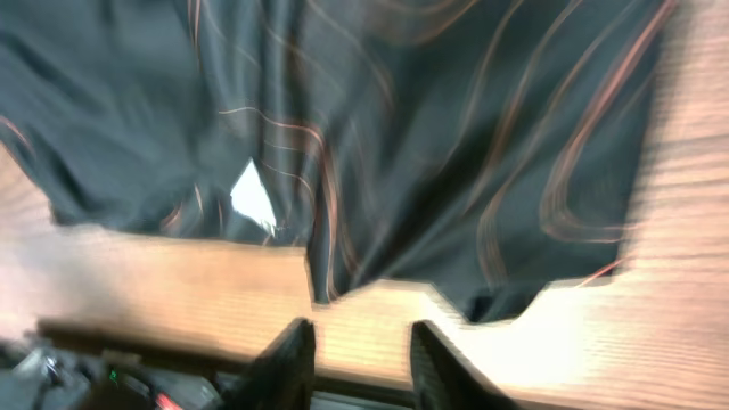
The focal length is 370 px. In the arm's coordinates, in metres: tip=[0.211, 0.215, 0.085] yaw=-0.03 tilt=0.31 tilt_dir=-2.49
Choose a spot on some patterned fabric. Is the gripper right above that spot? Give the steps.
Patterned fabric: at (434, 120)
Spot straight below the gripper: (410, 171)
Error right in the picture ≈ 0.007 m
Error up in the picture ≈ 0.023 m
Picture right, in the arm's axes = (cos(yaw), sin(yaw)) = (cos(-0.03), sin(-0.03)) = (1.000, -0.030)
Picture up, in the arm's axes = (-sin(yaw), cos(yaw)) = (0.030, 1.000)
Move = error right · picture right + error up · picture up = 0.007 · (1.000, -0.030) + 0.023 · (0.030, 1.000) = (0.008, 0.023) m
New position = tip + move = (0.211, 0.215) + (0.008, 0.023) = (0.219, 0.238) m
Distance to move = √(0.008² + 0.023²) = 0.024 m
Lined up (within 0.02 m)? 0.024 ≥ 0.02, so no
